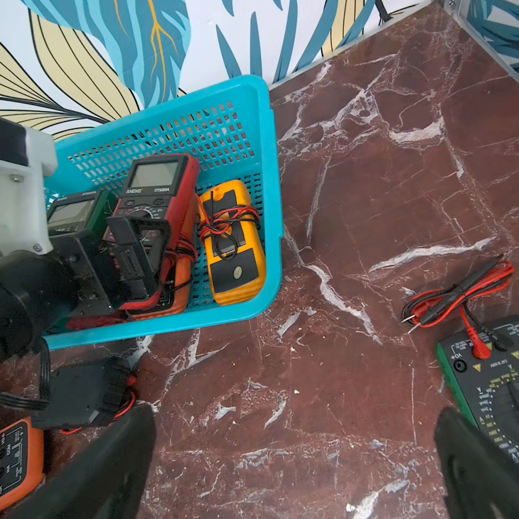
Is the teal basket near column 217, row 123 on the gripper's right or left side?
I'm going with left.
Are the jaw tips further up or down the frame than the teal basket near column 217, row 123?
In the frame, the jaw tips appear further down.
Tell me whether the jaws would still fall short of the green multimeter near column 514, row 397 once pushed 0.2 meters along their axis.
No.
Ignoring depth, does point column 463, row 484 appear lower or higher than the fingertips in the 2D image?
In the 2D image, point column 463, row 484 appears lower than the fingertips.
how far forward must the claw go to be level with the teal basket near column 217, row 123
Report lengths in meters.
About 0.341 meters, forward only.
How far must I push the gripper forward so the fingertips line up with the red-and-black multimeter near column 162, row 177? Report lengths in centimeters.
Estimated 29.5 centimeters.
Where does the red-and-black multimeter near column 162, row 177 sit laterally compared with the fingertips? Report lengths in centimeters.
Around 15.8 centimeters left.
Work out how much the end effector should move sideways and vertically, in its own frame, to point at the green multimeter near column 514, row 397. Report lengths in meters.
Shift 0.178 meters right and 0.109 meters down.
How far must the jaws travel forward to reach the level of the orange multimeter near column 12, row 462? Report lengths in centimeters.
13.6 centimeters in the pointing direction.
